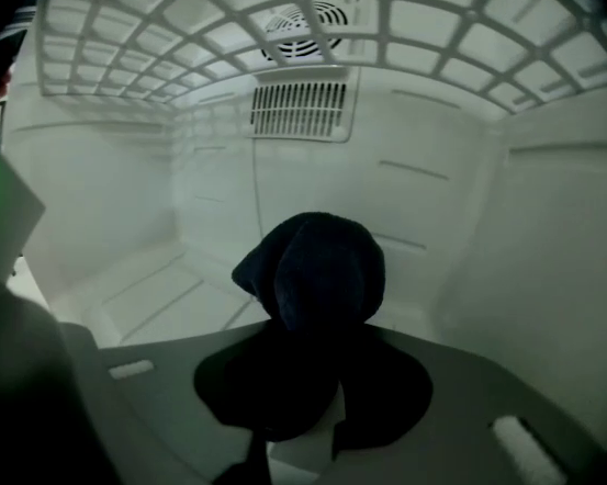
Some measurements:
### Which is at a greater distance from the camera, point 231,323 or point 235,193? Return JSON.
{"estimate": "point 235,193"}

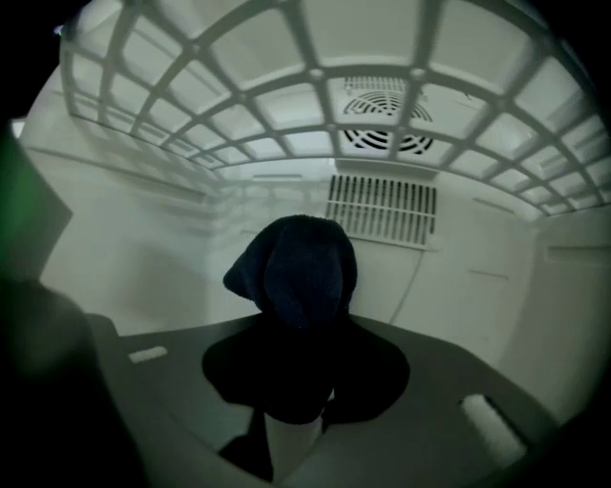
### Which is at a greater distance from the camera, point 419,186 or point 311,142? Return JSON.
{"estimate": "point 311,142"}

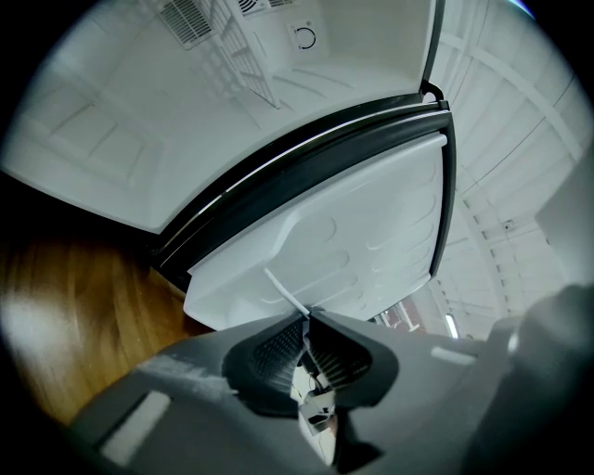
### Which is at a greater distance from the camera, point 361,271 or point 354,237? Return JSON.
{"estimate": "point 361,271"}

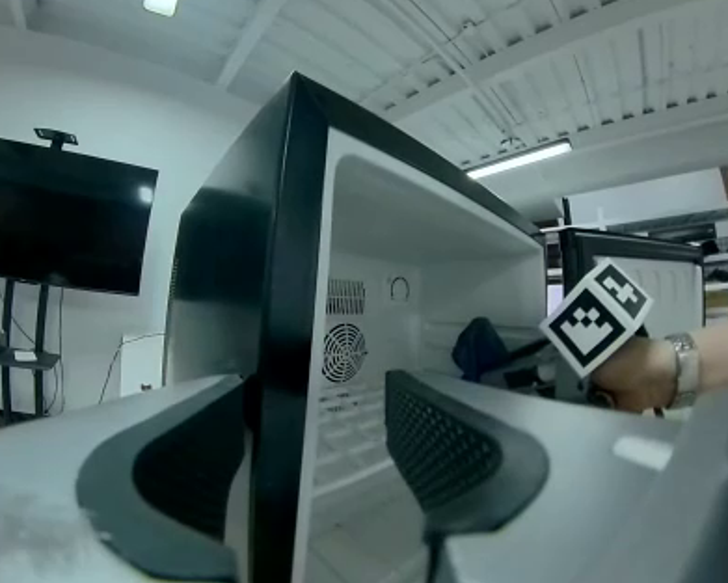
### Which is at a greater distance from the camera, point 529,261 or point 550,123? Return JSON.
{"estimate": "point 550,123"}

